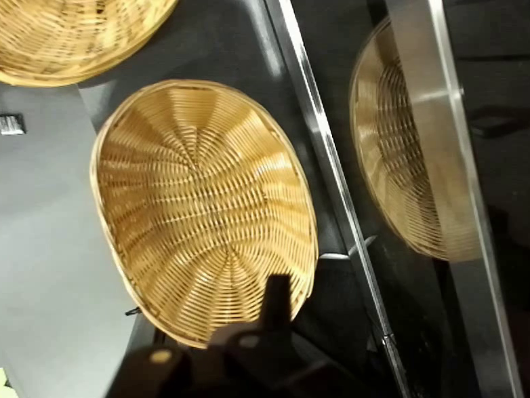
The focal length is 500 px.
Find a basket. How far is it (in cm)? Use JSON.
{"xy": [202, 203], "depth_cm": 44.6}
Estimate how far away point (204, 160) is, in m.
0.43
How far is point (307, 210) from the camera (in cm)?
41.7
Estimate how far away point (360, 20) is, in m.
0.38
